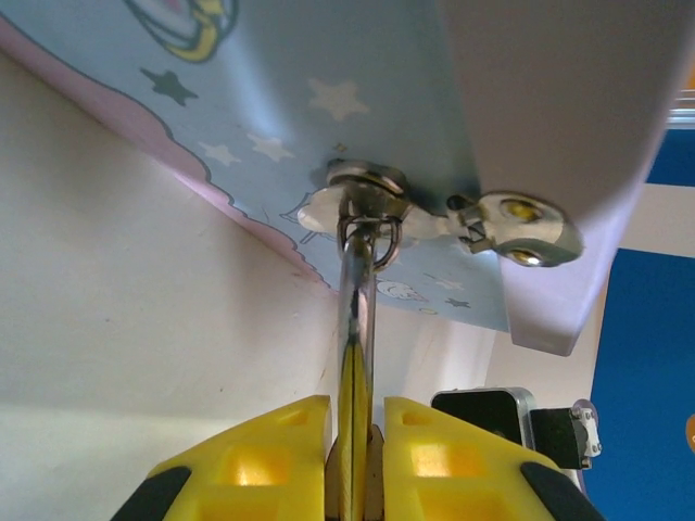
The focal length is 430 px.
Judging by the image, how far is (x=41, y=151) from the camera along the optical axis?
0.061 metres

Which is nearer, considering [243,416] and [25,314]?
[25,314]

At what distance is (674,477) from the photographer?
19.69 inches

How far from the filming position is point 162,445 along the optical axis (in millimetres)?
89

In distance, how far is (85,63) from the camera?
0.167ft

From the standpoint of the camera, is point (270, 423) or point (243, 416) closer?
point (270, 423)

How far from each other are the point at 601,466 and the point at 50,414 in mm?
630

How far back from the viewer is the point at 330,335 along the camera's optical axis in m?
0.150

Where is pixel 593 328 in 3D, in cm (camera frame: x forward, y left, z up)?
(58.7, -34.0, -9.5)

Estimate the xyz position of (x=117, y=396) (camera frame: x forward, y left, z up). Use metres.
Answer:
(0.078, 0.042, -0.025)

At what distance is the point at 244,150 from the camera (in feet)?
0.200

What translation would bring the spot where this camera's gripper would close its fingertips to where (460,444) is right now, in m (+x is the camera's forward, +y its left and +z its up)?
(-0.023, -0.017, 0.004)

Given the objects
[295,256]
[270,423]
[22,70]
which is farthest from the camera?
[295,256]

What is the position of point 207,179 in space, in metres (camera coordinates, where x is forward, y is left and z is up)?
(0.076, 0.025, 0.014)

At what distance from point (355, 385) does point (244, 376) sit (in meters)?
0.054

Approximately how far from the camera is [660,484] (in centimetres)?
50.2

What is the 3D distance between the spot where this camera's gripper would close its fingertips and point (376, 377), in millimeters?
103

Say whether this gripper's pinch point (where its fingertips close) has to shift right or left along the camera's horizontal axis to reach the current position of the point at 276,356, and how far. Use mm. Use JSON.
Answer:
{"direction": "left", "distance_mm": 22}

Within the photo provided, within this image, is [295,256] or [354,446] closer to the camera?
[354,446]

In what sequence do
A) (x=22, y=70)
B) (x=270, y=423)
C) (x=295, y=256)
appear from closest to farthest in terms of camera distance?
1. (x=22, y=70)
2. (x=270, y=423)
3. (x=295, y=256)

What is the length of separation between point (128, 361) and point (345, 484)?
0.045 m

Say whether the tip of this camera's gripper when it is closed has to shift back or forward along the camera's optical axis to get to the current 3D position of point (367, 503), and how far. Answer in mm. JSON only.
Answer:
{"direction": "back", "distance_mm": 26}

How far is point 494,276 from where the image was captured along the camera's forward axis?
0.081 meters

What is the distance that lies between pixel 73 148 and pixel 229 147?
2.5 cm

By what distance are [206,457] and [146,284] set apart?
1.32 inches

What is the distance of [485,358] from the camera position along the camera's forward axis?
515mm
